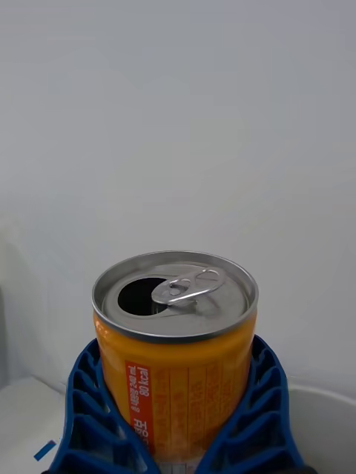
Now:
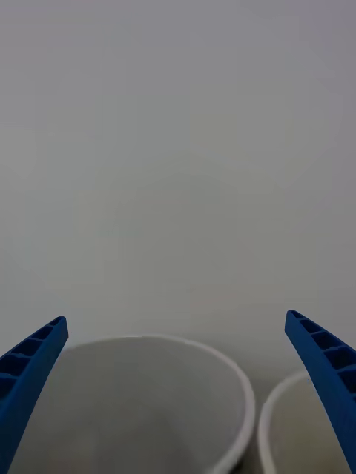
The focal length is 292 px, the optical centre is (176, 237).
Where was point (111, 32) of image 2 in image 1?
[194, 4]
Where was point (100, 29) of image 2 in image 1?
[179, 3]
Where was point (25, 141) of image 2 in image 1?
[110, 159]
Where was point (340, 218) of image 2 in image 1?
out of view
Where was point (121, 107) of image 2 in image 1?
[220, 105]
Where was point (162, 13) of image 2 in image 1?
out of view
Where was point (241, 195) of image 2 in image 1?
out of view
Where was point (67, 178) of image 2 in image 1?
[165, 198]
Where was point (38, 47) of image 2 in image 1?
[105, 44]
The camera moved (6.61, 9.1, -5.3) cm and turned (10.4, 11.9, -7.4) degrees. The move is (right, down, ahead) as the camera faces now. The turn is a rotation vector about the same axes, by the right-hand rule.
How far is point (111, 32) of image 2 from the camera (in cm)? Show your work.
In image 1: (194, 4)
Lens distortion: too large to triangulate
Depth ≈ 37.7 cm
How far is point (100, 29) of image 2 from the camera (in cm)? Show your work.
In image 1: (179, 3)
Lens distortion: too large to triangulate
Depth ≈ 38.1 cm
